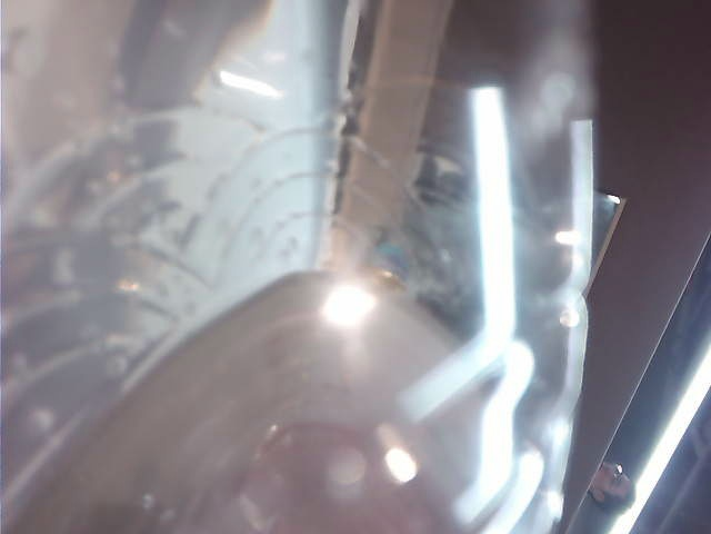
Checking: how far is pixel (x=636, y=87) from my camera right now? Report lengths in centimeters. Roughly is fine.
From the lens, pixel (x=636, y=87) is about 46cm away.
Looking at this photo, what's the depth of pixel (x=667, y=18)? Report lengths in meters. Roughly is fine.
Seen from the camera, pixel (x=667, y=18) lies at a depth of 0.44m.
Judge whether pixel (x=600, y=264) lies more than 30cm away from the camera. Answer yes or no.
Yes
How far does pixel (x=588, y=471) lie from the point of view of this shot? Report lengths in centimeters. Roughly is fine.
The camera is separated from pixel (x=588, y=471) by 55cm.
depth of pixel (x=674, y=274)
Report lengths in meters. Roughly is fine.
From the lens, pixel (x=674, y=274) is about 0.48m away.
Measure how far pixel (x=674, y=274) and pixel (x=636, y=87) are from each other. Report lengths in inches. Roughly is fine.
A string stretched from pixel (x=674, y=274) to pixel (x=636, y=87) would measure 7in.
